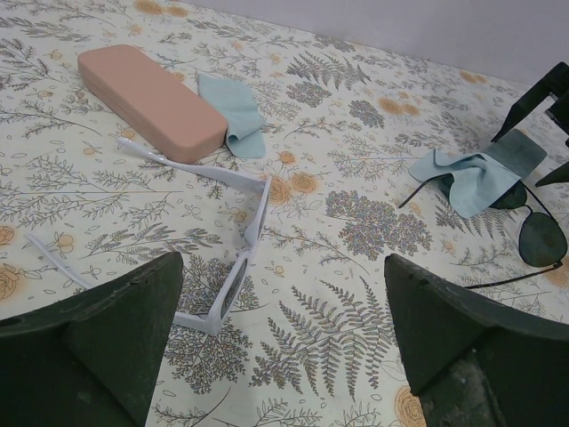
Operator: Which one is closer to the lens, point (326, 255) or point (20, 297), in this image?
Robot: point (20, 297)
Operator: distance point (180, 403) and point (20, 297)
Report lengths in cm.
Robot: approximately 13.4 cm
Operator: How distant is point (326, 255) from point (537, 192)? Report lengths in cm.
Robot: approximately 40.3 cm
